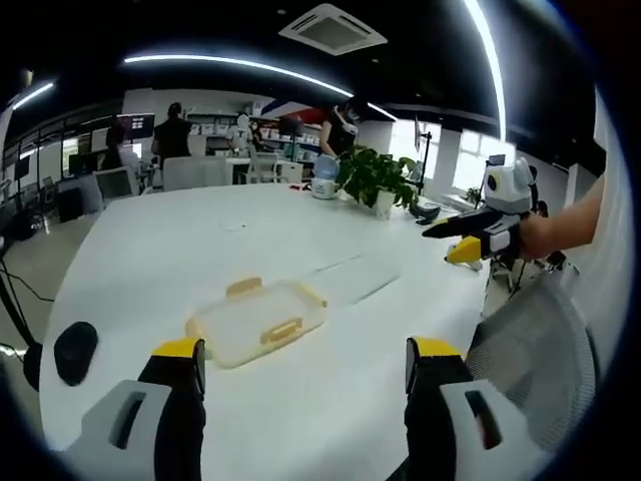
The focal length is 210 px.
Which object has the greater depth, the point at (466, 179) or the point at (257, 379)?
point at (466, 179)

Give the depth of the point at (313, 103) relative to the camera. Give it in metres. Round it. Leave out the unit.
5.3

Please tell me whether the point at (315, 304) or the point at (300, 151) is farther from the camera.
point at (300, 151)

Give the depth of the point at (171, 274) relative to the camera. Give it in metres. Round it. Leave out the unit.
0.3

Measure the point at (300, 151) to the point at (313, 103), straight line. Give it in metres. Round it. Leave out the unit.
1.9

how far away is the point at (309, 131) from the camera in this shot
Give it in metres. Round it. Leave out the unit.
5.2

